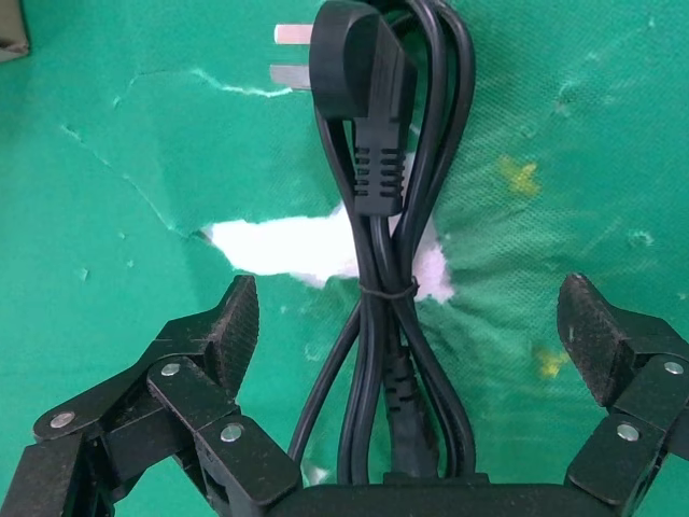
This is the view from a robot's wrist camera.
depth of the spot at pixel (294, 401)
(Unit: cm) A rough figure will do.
About 22 centimeters.
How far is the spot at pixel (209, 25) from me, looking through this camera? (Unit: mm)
About 194 millimeters.
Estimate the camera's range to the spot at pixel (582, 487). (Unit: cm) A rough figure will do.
About 7 centimeters.
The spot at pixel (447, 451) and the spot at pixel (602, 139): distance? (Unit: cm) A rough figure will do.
About 13 centimeters.
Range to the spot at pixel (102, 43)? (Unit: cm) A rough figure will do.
About 22 centimeters.
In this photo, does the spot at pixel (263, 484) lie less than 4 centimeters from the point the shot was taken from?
No.
